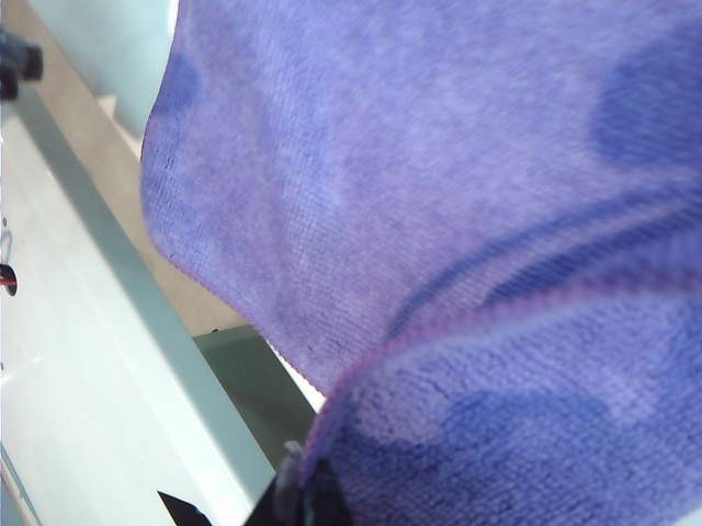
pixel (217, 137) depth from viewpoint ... 18.1 cm.
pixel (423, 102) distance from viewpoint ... 13.5 cm.
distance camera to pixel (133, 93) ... 21.4 cm.
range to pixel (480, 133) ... 12.8 cm.
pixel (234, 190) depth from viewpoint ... 18.0 cm.
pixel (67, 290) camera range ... 28.7 cm.
